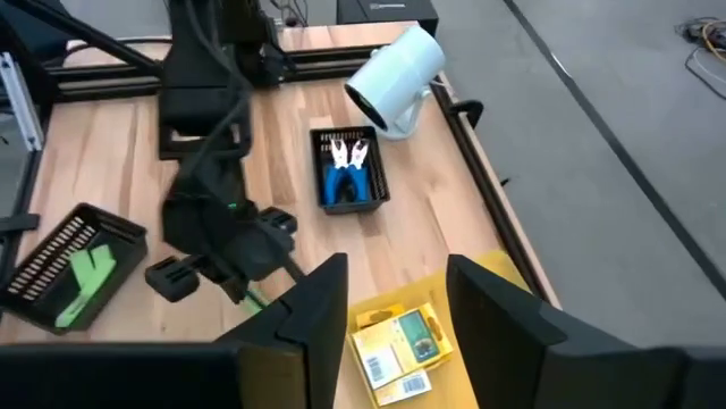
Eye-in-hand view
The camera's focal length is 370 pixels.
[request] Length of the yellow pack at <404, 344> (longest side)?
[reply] 113 mm
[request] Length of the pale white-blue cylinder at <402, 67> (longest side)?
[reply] 155 mm
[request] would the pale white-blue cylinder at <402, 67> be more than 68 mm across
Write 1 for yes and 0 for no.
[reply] 1
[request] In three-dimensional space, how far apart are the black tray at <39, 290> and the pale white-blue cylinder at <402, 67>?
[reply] 608 mm
